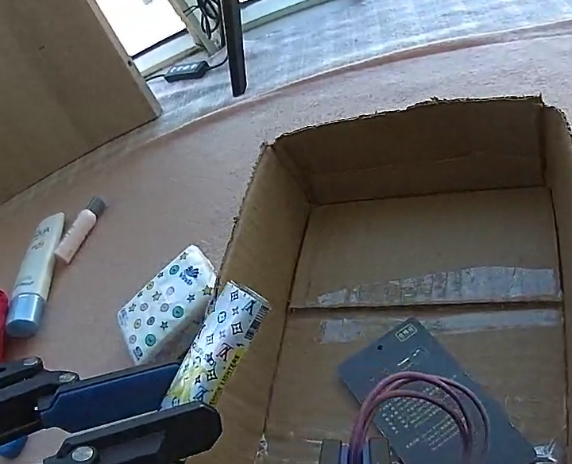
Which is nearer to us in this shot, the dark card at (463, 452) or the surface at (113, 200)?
I'd say the dark card at (463, 452).
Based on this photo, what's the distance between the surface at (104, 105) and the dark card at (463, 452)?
It comes to 53.2 centimeters.
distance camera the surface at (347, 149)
Estimated at 28.9 centimeters.
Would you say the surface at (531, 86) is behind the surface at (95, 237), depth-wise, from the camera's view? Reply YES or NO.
NO
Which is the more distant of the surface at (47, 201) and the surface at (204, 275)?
That's the surface at (47, 201).
